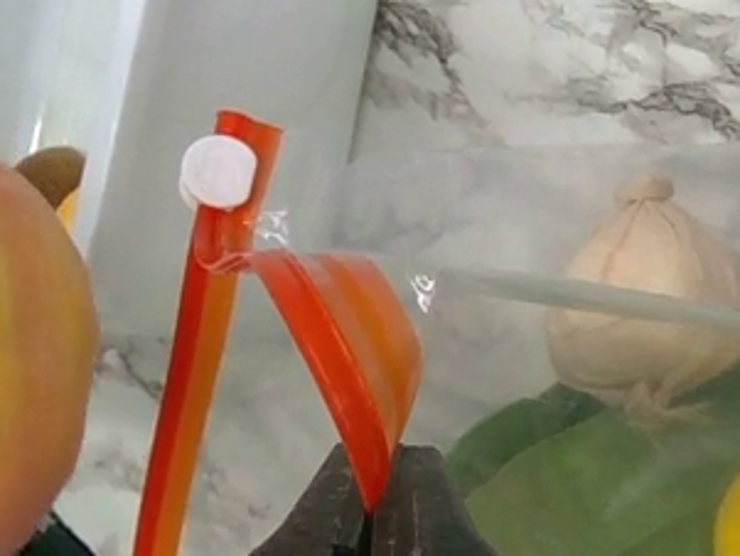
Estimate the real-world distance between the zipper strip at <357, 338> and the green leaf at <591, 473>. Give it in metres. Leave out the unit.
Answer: 0.149
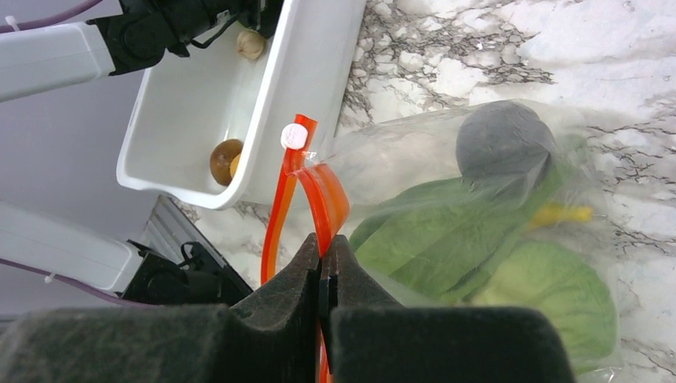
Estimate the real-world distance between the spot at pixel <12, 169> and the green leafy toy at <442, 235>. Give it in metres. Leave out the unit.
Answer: 0.666
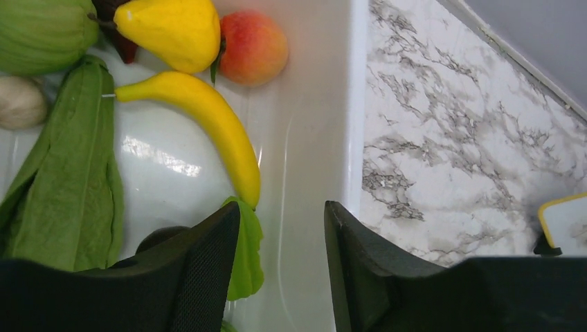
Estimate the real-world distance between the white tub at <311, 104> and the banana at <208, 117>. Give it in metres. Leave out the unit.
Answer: 0.101
